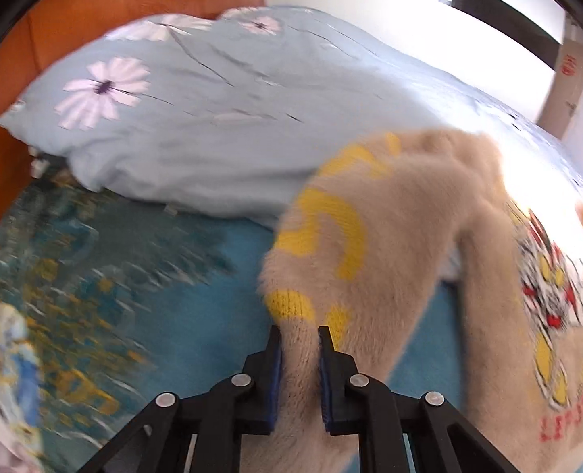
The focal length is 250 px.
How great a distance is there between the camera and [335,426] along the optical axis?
0.182ft

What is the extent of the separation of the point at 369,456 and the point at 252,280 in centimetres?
15.6

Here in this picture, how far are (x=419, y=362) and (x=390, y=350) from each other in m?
0.053

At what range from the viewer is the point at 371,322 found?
0.124 meters

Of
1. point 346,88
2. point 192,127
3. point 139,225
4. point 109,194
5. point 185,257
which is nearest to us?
point 185,257

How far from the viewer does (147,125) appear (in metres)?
0.306

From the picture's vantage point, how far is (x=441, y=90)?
586 mm

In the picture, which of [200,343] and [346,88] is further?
[346,88]

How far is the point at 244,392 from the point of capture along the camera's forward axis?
0.064 meters

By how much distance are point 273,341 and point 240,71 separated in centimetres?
54.8

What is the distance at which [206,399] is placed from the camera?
6.4 centimetres

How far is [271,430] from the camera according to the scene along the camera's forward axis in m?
0.057

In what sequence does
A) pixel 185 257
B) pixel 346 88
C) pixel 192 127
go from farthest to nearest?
pixel 346 88 > pixel 192 127 > pixel 185 257

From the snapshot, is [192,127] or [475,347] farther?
[192,127]

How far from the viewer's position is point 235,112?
0.354 metres

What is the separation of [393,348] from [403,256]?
5.5 centimetres

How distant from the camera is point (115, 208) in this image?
0.240 m

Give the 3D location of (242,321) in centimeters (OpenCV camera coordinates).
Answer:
(-3.5, 5.9, 16.5)

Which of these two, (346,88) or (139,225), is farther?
(346,88)

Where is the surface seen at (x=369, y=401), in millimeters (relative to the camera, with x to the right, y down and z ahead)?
(23, 47, 58)

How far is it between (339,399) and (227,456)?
1.54 inches

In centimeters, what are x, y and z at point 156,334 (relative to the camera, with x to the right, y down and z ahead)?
(-10.1, 6.9, 15.4)

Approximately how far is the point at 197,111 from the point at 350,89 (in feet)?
0.996
